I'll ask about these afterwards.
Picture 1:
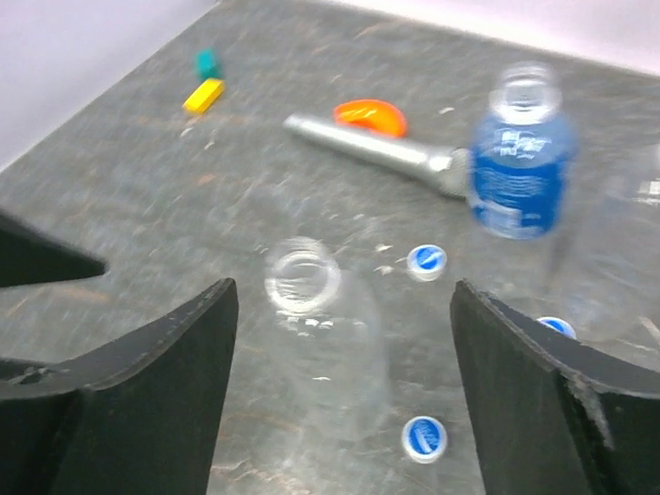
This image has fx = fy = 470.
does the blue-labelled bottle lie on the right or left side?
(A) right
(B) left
A
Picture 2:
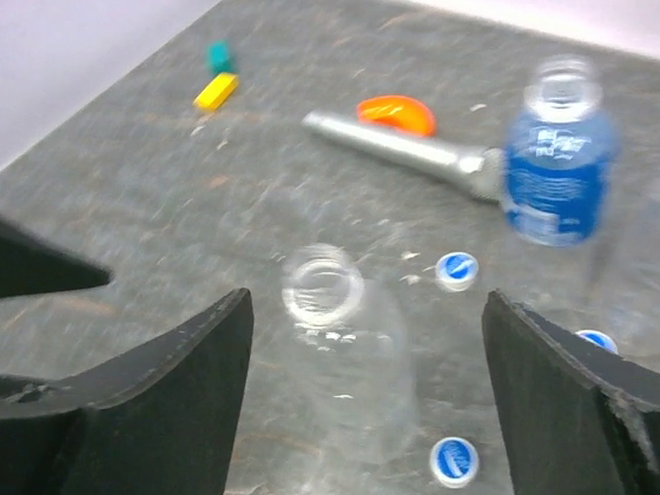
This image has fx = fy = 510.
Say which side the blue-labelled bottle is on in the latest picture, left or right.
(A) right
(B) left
A
